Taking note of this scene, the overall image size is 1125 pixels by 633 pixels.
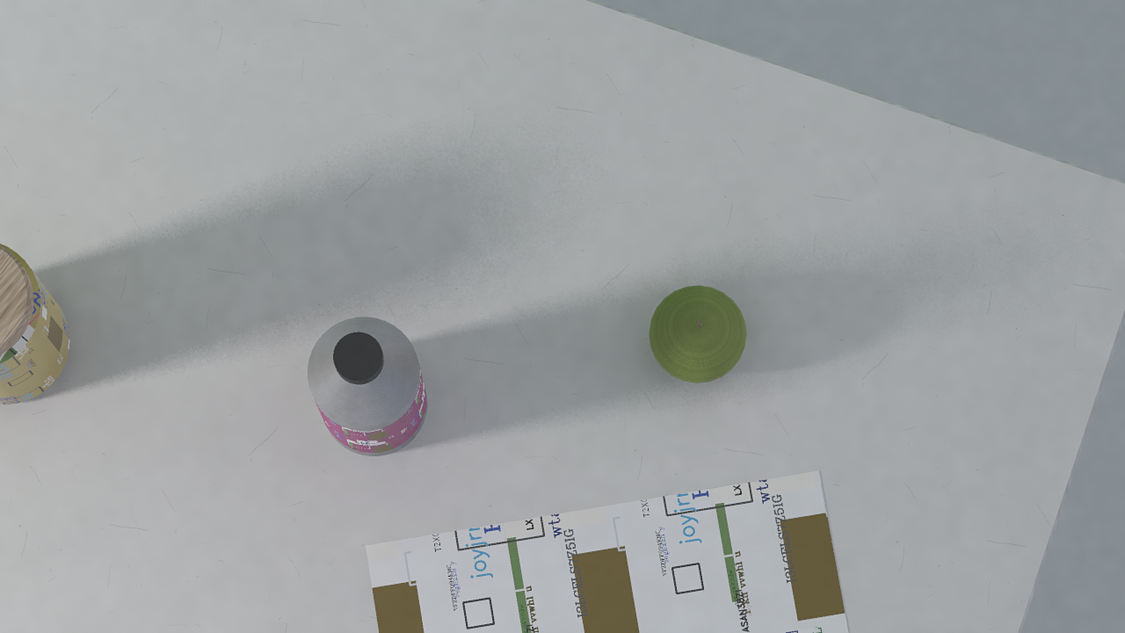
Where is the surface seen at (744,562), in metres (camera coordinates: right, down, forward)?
(0.117, 0.158, 2.274)

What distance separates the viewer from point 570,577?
7.456 ft

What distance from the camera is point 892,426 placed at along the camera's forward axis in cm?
229.1

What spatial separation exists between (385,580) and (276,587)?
2.77 inches

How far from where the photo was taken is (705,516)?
89.75 inches

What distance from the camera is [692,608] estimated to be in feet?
7.44

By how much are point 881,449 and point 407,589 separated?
12.59 inches

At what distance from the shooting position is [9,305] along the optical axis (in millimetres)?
2156

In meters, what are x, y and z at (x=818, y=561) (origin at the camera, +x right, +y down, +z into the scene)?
(0.165, 0.158, 2.273)

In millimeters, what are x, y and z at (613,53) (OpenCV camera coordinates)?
(34, -174, 2340)

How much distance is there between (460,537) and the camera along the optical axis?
89.69 inches

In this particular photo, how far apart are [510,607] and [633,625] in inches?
3.14

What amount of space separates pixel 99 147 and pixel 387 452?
0.922 feet

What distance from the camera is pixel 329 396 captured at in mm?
2165

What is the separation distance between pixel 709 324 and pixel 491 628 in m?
0.24

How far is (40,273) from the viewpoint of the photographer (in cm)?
231.4

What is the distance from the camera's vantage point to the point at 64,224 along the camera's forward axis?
2.32 metres

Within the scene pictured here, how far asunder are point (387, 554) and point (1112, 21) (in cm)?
99.9
